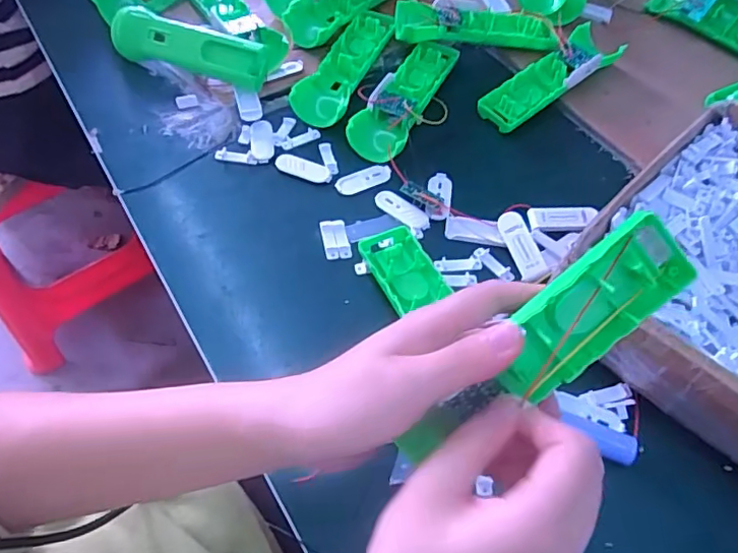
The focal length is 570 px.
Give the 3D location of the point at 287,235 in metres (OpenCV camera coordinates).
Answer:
(-0.066, -0.033, 0.459)

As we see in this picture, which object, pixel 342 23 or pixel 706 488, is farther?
pixel 342 23

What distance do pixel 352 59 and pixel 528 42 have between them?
7.32 inches

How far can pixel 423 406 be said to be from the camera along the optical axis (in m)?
0.241

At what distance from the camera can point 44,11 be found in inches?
23.14

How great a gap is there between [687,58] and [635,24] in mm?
69

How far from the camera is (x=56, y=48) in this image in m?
0.554

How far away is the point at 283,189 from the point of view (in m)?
0.483

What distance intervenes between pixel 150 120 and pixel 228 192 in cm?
11.2

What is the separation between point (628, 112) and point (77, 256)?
119.9 cm

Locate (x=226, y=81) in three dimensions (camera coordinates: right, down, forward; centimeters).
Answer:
(-13.3, -18.2, 52.8)

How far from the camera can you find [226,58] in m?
0.515

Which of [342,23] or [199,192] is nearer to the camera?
[199,192]

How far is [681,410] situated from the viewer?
0.356 metres

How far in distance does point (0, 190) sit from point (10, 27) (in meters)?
0.265

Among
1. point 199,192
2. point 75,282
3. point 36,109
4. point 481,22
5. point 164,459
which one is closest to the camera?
point 164,459

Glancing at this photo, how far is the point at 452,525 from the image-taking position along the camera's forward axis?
214 mm

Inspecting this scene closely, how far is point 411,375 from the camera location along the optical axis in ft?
0.786

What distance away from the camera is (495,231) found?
449 mm

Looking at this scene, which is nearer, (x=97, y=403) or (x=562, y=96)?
(x=97, y=403)

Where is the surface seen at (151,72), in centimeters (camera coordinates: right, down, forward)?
(-21.4, -20.1, 55.8)

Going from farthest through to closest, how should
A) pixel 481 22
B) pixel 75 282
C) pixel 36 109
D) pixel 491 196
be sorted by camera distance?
pixel 75 282 → pixel 36 109 → pixel 481 22 → pixel 491 196

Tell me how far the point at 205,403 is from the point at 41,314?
0.988 m
